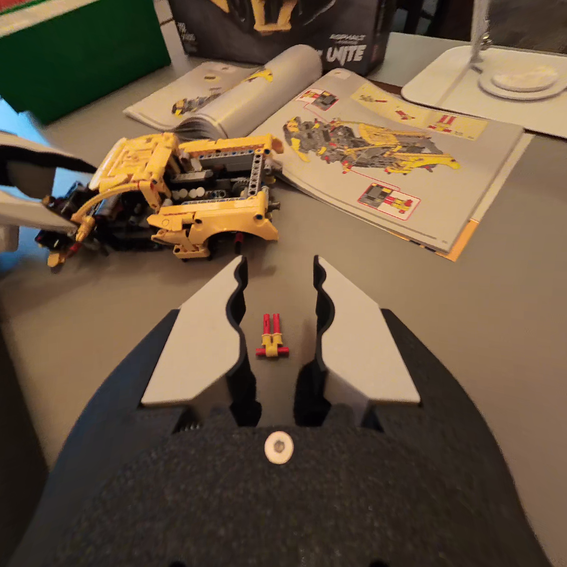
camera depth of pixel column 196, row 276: 0.214m.
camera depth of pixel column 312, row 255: 0.208m.
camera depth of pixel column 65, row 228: 0.195m.
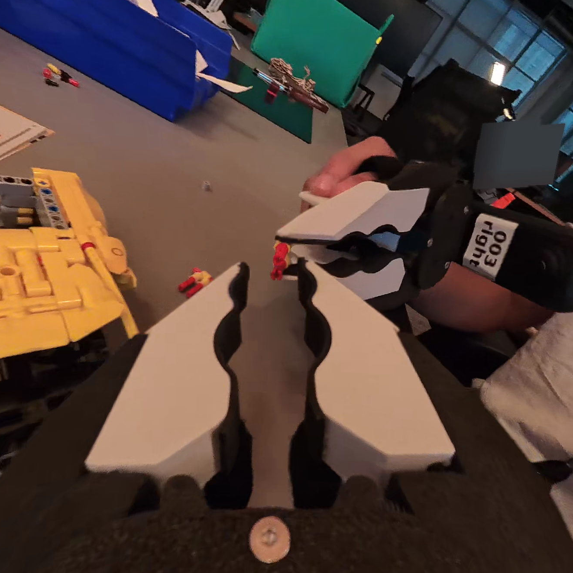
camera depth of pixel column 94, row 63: 0.439m.
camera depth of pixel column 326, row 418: 0.071m.
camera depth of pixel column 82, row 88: 0.420m.
